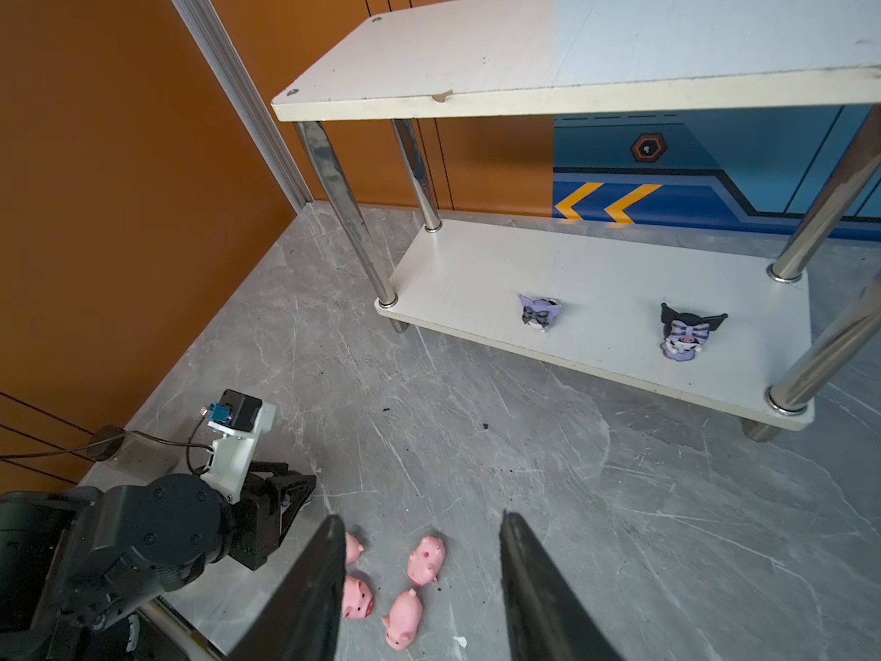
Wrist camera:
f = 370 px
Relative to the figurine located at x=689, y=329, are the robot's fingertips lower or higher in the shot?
lower
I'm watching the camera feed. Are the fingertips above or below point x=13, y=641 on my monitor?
above
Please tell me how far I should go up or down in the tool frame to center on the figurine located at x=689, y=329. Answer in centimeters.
8.0 centimeters down
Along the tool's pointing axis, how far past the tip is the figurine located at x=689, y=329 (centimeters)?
25.0 centimeters
